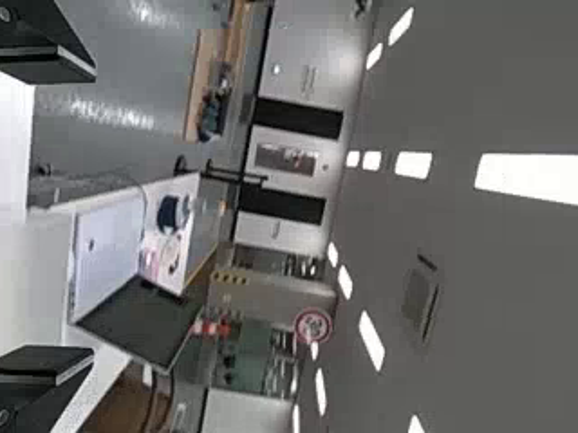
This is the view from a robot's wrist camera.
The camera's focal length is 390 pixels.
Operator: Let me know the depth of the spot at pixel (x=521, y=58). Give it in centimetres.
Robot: 302 cm
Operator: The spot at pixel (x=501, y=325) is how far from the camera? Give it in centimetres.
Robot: 263 cm
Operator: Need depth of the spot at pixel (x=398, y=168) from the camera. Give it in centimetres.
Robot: 561 cm
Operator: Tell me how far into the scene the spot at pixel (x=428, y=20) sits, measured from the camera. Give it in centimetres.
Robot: 560 cm
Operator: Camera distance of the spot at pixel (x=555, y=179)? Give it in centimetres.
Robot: 236 cm
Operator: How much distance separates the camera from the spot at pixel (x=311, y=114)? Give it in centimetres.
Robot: 1012 cm
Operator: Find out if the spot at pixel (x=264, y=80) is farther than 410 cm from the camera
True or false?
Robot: true
